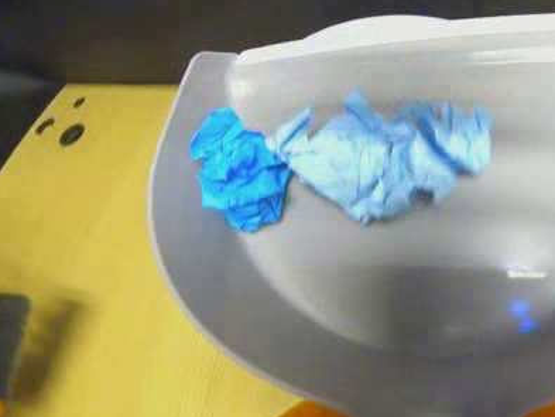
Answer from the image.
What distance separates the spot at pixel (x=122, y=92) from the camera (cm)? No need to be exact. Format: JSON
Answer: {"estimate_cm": 59}
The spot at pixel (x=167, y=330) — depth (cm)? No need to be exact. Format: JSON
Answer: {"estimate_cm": 37}
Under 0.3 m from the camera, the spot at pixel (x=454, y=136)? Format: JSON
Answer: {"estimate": true}
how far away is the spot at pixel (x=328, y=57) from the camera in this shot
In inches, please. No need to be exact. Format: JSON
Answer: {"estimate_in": 6}
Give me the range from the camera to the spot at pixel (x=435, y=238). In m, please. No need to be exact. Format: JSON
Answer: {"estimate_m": 0.14}
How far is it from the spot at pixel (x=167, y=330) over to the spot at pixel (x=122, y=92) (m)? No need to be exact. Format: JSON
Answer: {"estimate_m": 0.38}
